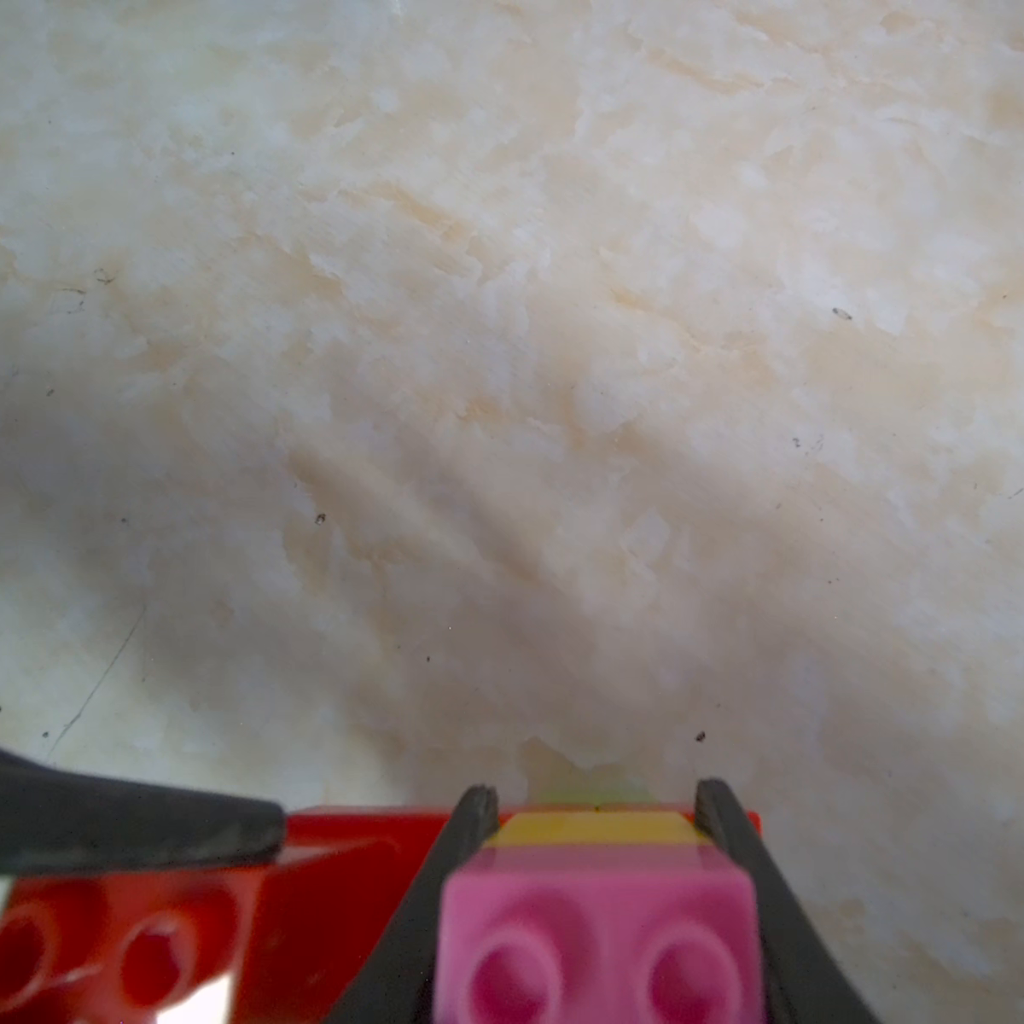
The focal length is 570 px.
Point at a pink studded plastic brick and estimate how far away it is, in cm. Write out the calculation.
Position in the image: (577, 933)
Endpoints: (439, 934), (757, 934)
Span in pixels = 757 − 439 = 318 px
Real span ≈ 3.1 cm
Distance from the camera = focal length × real span ÷ span in pixels = 570 × 3.1 ÷ 318 = 5.6 cm
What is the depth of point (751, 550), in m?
0.193
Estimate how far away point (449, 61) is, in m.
0.281
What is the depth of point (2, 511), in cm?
19.5
